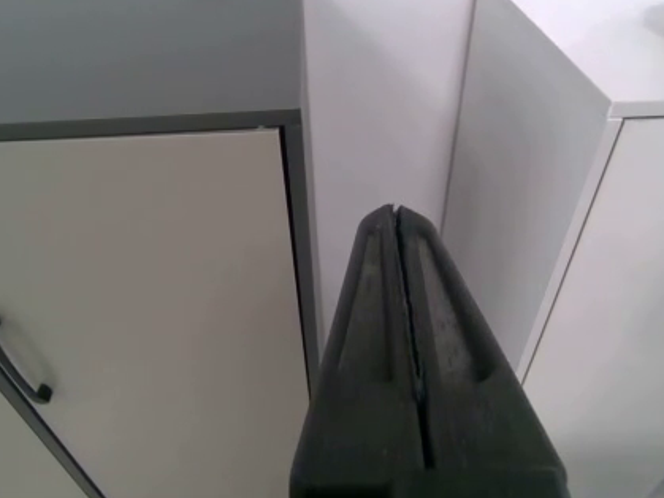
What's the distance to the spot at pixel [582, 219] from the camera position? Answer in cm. 31.5 cm
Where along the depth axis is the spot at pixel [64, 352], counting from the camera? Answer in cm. 38.6 cm
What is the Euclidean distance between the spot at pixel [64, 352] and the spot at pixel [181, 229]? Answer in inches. 6.2 in
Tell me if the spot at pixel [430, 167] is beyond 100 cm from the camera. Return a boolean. False
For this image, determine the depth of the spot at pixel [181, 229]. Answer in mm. 312 mm
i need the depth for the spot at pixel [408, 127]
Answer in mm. 552 mm
